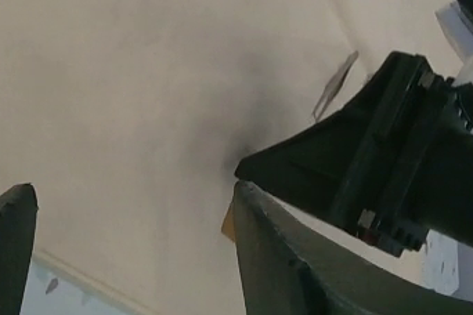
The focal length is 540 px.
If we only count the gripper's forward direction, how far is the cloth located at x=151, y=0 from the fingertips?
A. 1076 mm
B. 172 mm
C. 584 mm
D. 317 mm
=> B
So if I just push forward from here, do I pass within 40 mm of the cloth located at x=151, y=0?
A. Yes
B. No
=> B
